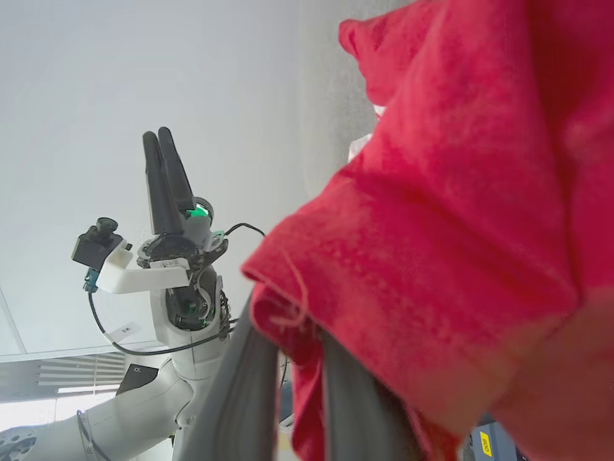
Operator: camera to the spot at pixel (21, 158) distance pls
[a] 66 cm
[b] 36 cm
Robot: a
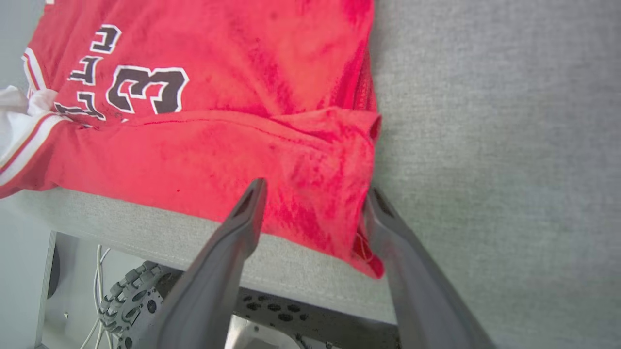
Operator: camera to the spot at pixel (286, 286) distance pls
[a] 135 cm
[b] 30 cm
[c] 64 cm
[d] 14 cm
Robot: d
